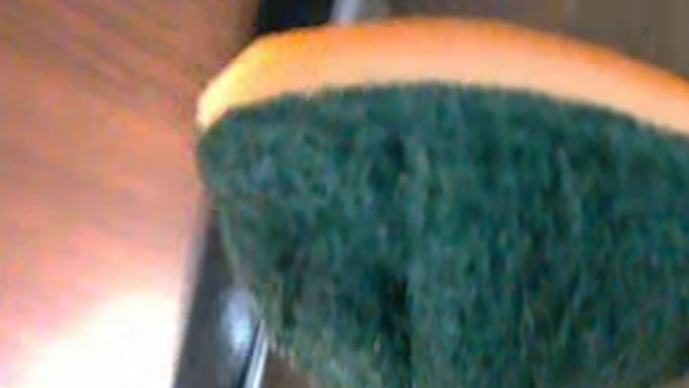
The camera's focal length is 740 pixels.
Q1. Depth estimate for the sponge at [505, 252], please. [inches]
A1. 3 in

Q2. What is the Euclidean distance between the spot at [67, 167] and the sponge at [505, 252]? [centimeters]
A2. 25 cm

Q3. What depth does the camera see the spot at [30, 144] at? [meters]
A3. 0.29 m

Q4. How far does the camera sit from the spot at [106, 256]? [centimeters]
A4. 28 cm

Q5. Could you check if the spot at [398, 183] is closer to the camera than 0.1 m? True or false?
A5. True

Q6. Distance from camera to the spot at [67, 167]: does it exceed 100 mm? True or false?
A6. True

